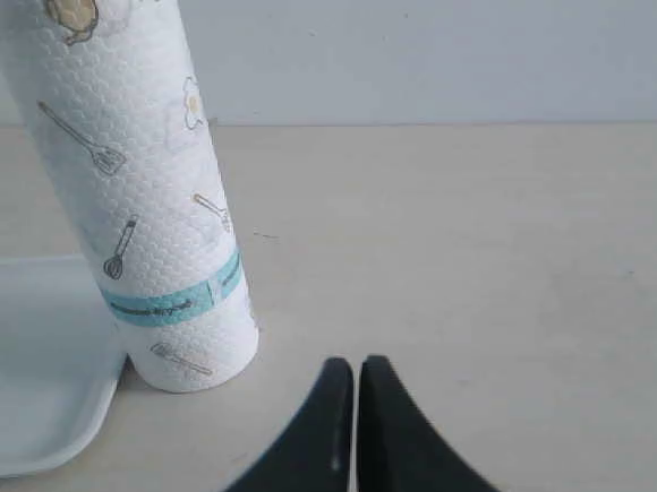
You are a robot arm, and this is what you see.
- Judging by the image, which way, down or up, should the paper towel roll go to reach the tray at (61, 355)?
- down
- Imagine the robot picked up the paper towel roll and placed it at the tray at (61, 355). Would it have moved the object closer to the camera or farther from the camera?
- farther
- is the tray at (61, 355) on the left or right of the robot's hand in this shot?
- left
- Toward which side of the photo does the paper towel roll have to be moved to sit in line with the gripper?
- right
